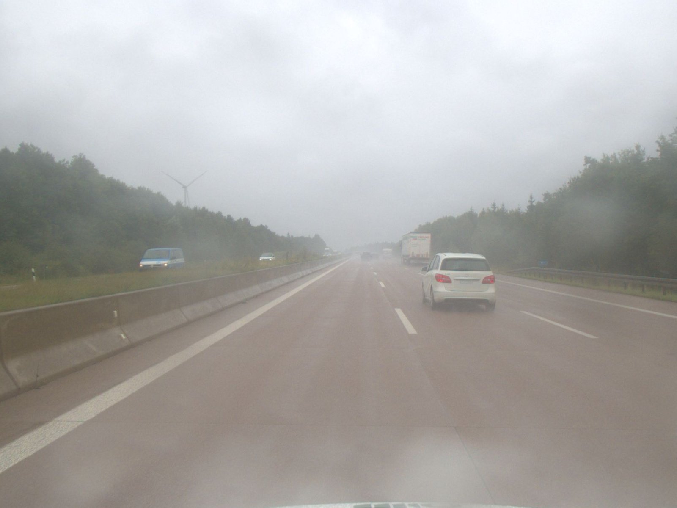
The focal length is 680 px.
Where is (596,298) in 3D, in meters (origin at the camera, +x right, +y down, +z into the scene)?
(9.45, 1.55, 24.57)

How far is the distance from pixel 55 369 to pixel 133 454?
134 inches

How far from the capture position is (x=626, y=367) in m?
9.21

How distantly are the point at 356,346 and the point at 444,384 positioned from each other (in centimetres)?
350

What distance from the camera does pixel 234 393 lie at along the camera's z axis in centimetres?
750

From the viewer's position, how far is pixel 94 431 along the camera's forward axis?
5908 mm

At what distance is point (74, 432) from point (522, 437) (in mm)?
3798

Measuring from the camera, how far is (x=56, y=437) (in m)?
5.74

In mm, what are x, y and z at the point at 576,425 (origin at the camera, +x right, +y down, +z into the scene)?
(2177, 1493, 6169)

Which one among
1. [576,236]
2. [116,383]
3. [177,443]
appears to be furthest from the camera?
[576,236]

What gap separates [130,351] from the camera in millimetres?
10487

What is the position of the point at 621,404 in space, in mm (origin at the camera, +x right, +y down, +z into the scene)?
(2922, 1480, 6926)

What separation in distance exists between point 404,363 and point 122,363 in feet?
12.9

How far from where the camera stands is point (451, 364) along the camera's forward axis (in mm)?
9300

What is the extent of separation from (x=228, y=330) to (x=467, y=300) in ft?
20.9

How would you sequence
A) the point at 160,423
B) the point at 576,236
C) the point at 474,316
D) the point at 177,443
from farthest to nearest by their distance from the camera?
the point at 576,236 > the point at 474,316 > the point at 160,423 > the point at 177,443

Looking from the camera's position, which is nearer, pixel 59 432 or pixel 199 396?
pixel 59 432

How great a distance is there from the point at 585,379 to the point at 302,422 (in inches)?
160

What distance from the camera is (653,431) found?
599 cm

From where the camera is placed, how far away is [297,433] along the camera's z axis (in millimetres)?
5941

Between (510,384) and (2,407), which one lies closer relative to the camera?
(2,407)

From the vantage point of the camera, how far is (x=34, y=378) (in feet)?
25.3

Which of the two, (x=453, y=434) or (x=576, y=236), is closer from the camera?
(x=453, y=434)
